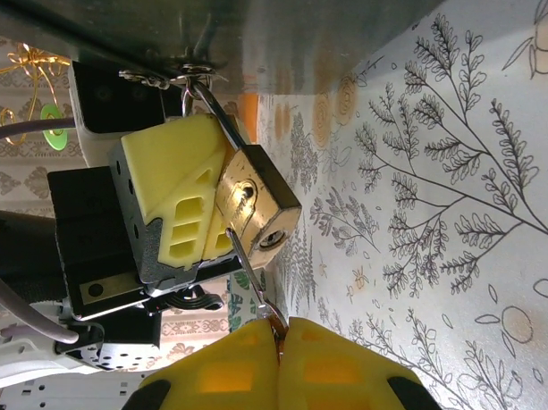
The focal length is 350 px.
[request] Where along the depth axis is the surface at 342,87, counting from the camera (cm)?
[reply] 19 centimetres
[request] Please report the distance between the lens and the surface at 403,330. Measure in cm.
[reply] 14 centimetres
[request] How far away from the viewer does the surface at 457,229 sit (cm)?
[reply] 11 centimetres
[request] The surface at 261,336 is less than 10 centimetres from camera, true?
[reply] yes
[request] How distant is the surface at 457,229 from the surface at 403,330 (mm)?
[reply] 55 millimetres
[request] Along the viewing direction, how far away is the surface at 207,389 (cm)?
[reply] 6 centimetres
